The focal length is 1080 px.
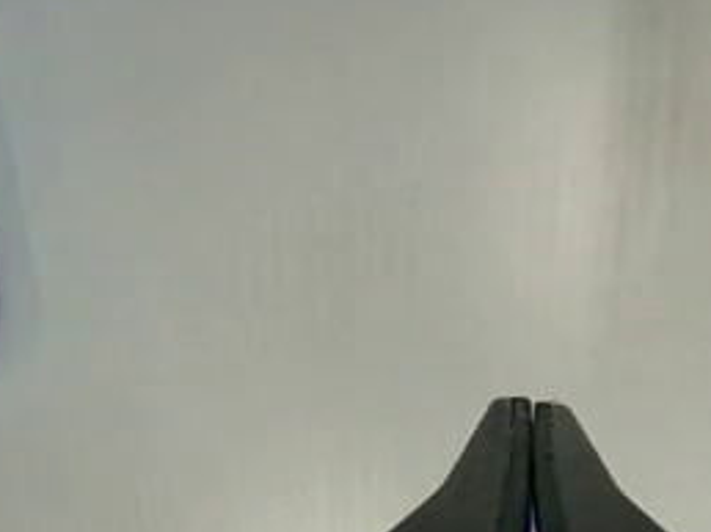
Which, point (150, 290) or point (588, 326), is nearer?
point (588, 326)

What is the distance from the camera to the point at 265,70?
0.220m

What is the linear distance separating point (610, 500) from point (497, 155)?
10.5 cm

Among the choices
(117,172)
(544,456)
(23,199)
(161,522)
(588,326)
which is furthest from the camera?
(161,522)

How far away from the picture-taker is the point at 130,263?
264 mm

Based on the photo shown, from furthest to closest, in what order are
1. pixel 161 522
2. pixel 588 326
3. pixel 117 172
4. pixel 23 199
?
pixel 161 522 → pixel 23 199 → pixel 117 172 → pixel 588 326

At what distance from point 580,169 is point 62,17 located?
0.121 metres

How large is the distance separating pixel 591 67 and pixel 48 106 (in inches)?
5.20

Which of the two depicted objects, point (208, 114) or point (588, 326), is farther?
point (208, 114)

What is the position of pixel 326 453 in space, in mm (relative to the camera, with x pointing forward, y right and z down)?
(253, -6, 43)

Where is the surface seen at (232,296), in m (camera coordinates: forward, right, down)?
(0.250, -0.027, 0.007)

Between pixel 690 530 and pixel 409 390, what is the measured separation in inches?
2.58

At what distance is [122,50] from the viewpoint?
0.239 m

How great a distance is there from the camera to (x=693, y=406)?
195mm

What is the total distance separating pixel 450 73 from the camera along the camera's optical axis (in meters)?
0.197

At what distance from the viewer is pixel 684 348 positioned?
0.629 ft

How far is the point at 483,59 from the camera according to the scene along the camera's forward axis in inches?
7.58

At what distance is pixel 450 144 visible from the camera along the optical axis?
20.3 centimetres

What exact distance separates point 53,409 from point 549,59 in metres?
0.178

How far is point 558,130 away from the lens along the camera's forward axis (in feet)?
0.622

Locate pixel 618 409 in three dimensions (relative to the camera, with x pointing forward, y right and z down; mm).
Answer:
(205, 51, 28)

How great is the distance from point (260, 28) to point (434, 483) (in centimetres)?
10.3

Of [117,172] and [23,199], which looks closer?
[117,172]
